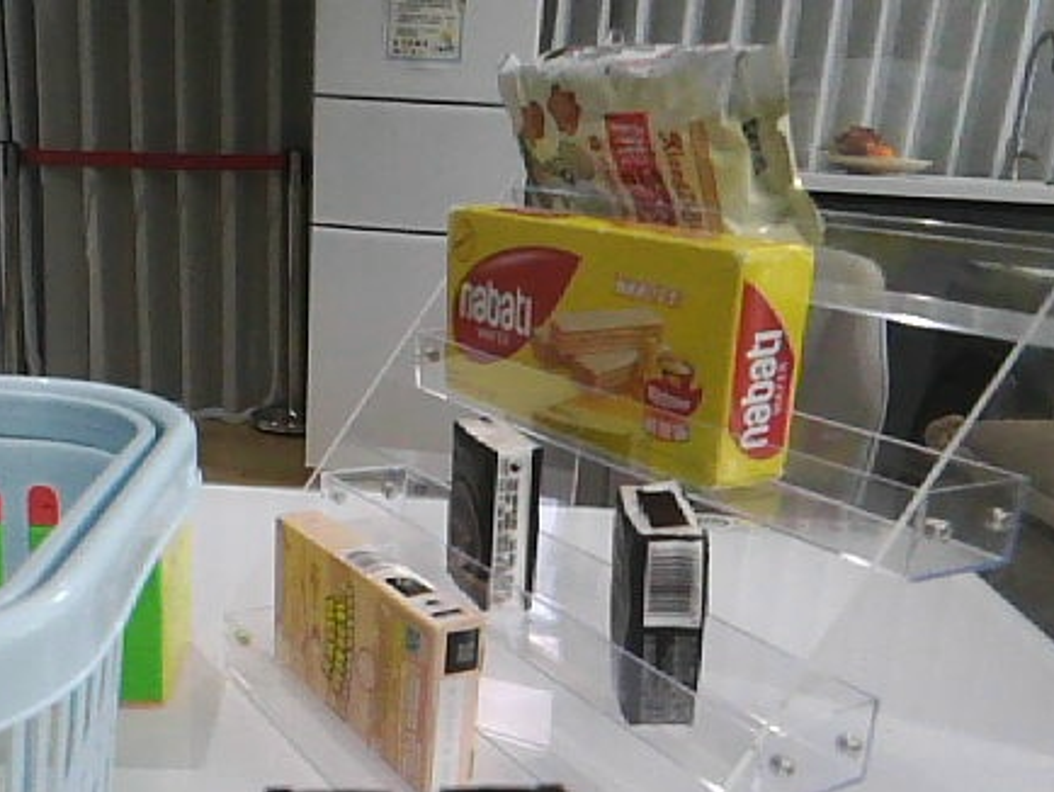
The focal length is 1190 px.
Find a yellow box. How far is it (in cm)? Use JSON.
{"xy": [639, 341], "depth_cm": 48.3}
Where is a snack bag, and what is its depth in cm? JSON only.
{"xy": [669, 134], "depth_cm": 49.7}
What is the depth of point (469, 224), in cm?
57.4
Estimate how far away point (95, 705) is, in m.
0.342
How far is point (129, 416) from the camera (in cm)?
37.5
